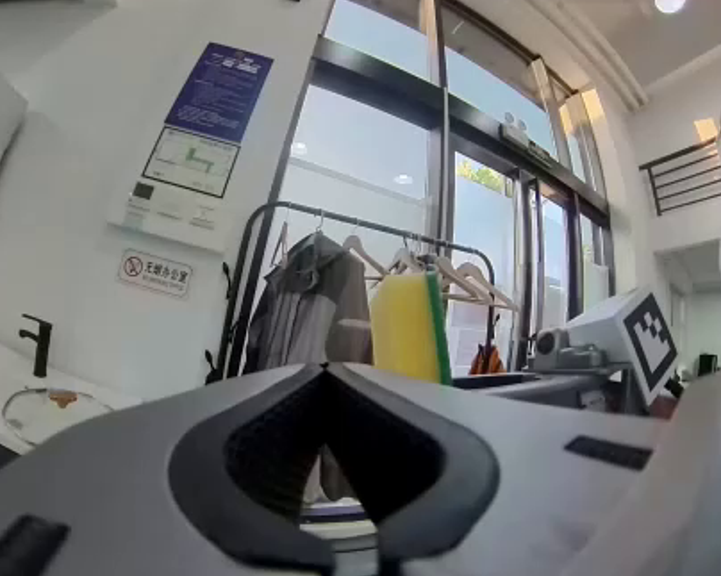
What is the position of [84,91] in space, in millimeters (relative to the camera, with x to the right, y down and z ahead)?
(-1149, -765, 569)

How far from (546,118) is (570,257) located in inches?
66.18

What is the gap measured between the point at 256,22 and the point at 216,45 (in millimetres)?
263

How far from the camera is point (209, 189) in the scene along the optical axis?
81.0 centimetres

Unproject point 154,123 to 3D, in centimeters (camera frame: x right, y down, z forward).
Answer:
(-77.2, -59.0, 70.0)

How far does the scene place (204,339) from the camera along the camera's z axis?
840mm

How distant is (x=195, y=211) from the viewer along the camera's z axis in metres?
0.79

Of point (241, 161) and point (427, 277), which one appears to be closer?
point (427, 277)

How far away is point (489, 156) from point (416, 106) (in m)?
0.74

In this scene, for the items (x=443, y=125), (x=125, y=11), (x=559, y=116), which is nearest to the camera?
(x=125, y=11)

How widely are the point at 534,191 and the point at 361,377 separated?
2.65 metres

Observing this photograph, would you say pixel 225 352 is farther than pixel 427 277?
Yes

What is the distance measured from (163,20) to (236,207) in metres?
1.08

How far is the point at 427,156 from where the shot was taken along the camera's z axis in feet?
5.57

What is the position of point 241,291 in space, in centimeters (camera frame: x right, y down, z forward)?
(-40.1, 2.3, 86.7)

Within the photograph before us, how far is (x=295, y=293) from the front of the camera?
906mm

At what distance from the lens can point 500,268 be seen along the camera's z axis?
76.43 inches

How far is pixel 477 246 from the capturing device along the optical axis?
6.007 ft

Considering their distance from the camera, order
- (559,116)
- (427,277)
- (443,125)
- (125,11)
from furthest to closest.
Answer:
(559,116)
(443,125)
(125,11)
(427,277)

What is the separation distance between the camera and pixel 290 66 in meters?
0.91

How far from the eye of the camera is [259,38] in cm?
84.1

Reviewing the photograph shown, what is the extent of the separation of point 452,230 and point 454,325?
60.3cm

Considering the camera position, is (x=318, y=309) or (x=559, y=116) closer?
(x=318, y=309)
